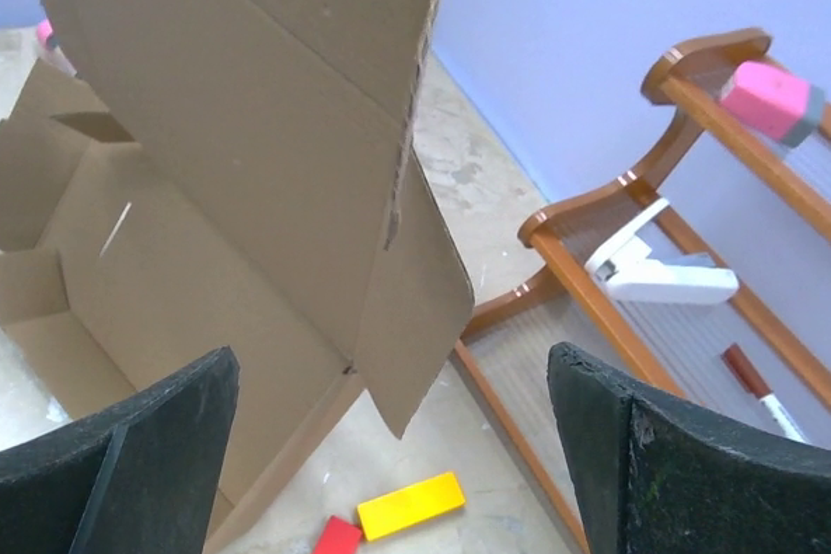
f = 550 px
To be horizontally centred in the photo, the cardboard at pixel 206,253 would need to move right.
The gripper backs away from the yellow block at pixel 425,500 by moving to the left.
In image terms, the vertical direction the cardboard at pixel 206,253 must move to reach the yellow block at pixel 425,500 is down.
